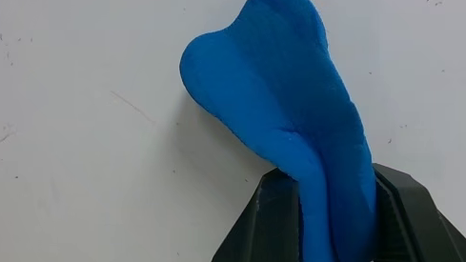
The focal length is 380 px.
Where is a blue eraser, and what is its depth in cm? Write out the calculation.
Position in the image: (261, 73)
Endpoints: (233, 21), (375, 245)
Apparent size = sqrt((375 - 233)^2 + (245 - 21)^2) = 265 px
Actual size: about 6.5 cm
Distance = focal length * actual size / apparent size = 380 * 6.5 / 265 = 9.3 cm
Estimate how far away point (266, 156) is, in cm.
9.3
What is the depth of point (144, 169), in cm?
11.7
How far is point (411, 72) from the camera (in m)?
0.110
